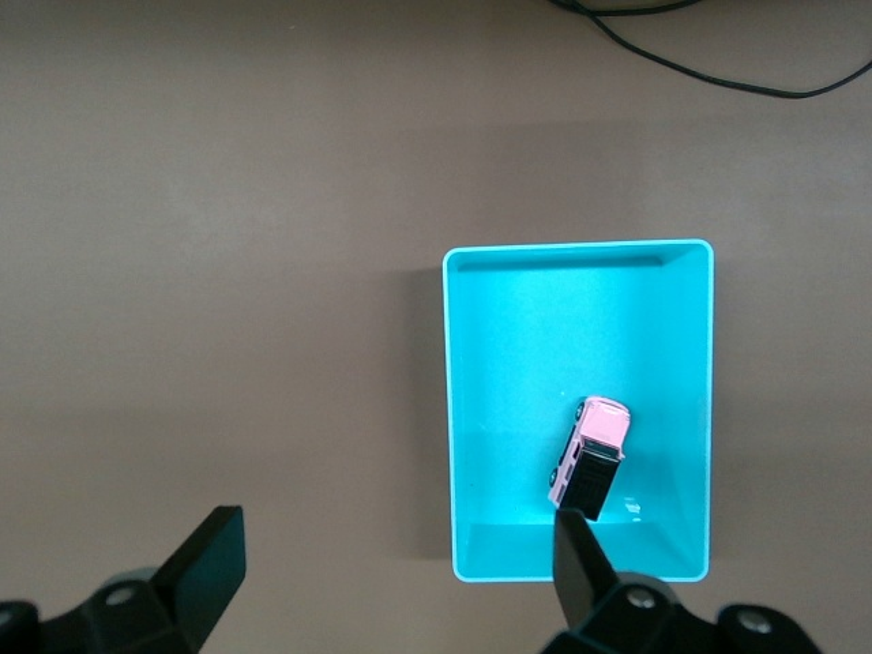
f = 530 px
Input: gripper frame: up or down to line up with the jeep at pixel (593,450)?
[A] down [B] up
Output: A
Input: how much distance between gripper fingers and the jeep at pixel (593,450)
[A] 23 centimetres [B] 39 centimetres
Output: B
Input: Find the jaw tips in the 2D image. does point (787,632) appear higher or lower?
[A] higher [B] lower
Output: B
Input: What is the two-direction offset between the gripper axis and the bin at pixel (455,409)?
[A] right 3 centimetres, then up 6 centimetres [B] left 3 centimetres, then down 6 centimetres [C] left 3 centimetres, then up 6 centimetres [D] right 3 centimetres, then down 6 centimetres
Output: D
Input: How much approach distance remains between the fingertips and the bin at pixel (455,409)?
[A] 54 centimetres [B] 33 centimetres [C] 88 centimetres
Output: B
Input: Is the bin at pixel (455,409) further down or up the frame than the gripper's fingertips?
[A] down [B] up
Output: B
